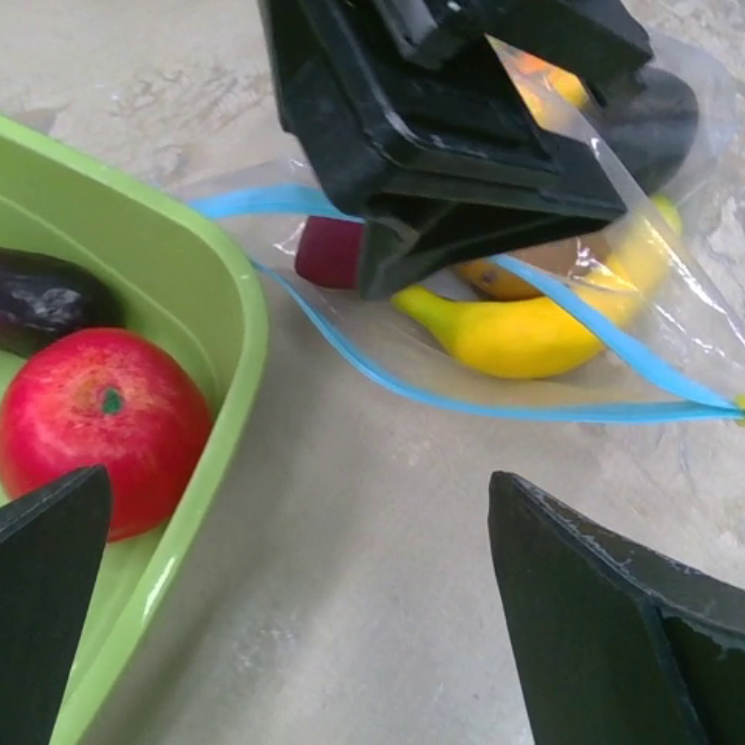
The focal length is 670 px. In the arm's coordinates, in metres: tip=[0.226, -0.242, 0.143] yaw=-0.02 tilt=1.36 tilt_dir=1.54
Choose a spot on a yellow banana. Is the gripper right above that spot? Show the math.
Yellow banana: at (533, 332)
Going straight down, the gripper lands at: (298, 606)
Error right in the picture ≈ 0.099 m
Error up in the picture ≈ 0.108 m
Picture right, in the arm's axes = (cos(yaw), sin(yaw)) = (cos(-0.02), sin(-0.02)) = (1.000, -0.020)
Picture up, in the arm's axes = (-sin(yaw), cos(yaw)) = (0.020, 1.000)
Move = error right * picture right + error up * picture up = 0.099 * (1.000, -0.020) + 0.108 * (0.020, 1.000) = (0.101, 0.106) m
New position = tip + move = (0.226, -0.242) + (0.101, 0.106) = (0.327, -0.136) m
Distance to move = sqrt(0.101^2 + 0.106^2) = 0.146 m
Lined up (within 0.02 m)? 0.146 >= 0.02, so no
